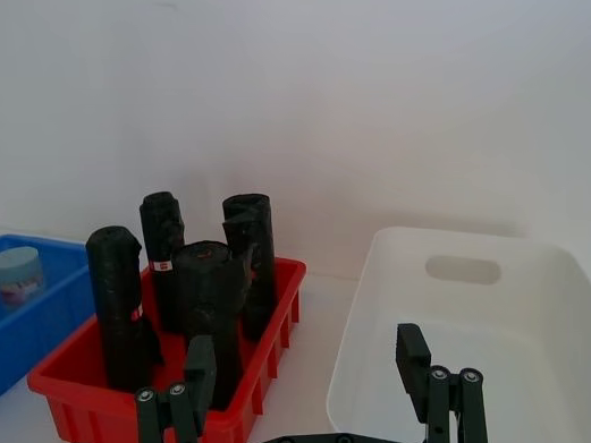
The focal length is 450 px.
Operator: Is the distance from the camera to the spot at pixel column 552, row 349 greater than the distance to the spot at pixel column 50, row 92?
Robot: No
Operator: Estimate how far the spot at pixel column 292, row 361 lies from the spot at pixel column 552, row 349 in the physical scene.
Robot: About 0.258 metres
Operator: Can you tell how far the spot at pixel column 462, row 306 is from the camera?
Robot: About 0.499 metres
